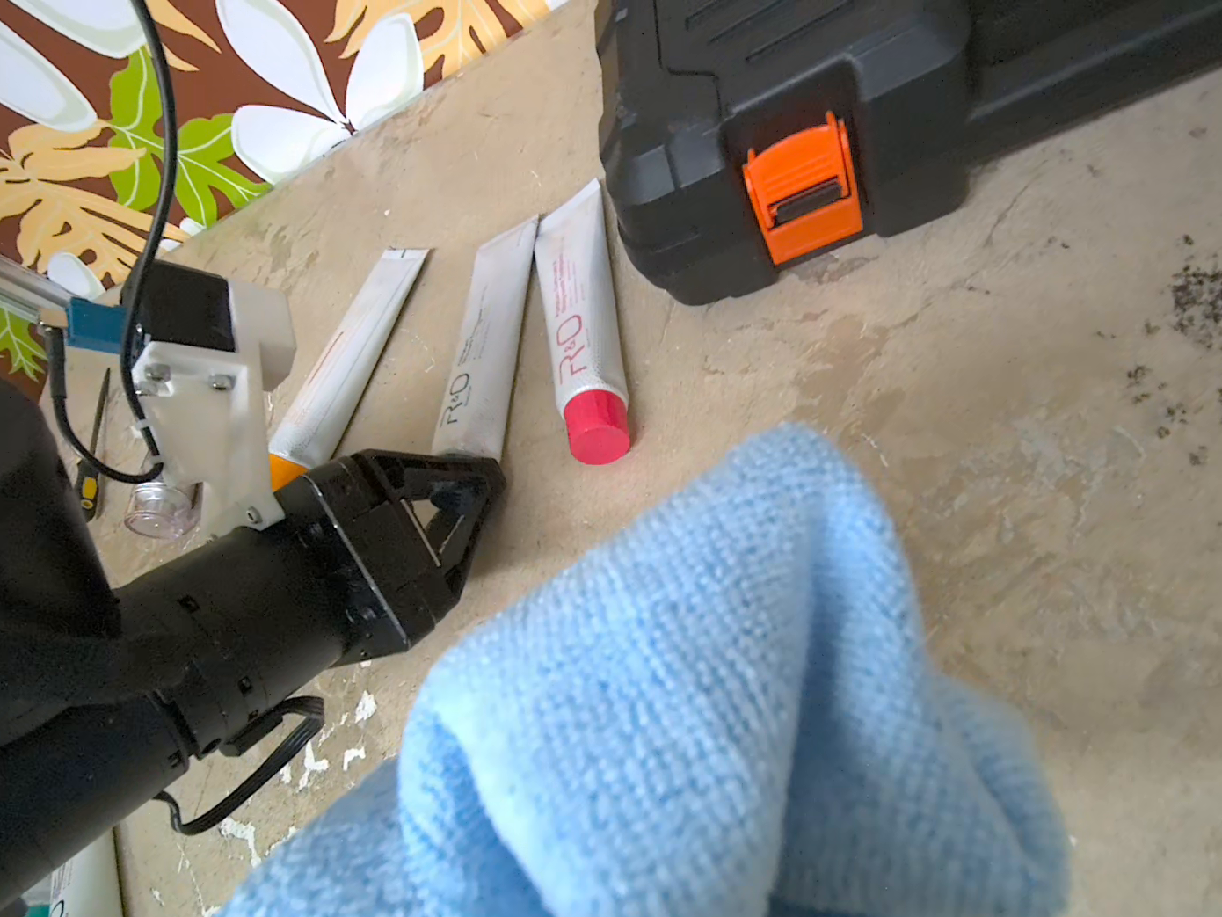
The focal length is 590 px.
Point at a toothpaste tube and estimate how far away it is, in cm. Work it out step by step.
Location: (587, 371)
Endpoints: (547, 329), (616, 320)
Span in the image = √((616 − 547)² + (329 − 320)²) = 70 px
Real span ≈ 3.4 cm
Depth = focal length × real span ÷ span in the image = 590 × 3.4 ÷ 70 = 28.7 cm
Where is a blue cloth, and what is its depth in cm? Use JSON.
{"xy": [693, 793], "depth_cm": 6.4}
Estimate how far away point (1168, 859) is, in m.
0.162
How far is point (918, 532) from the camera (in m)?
0.213
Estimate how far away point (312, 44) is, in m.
0.467
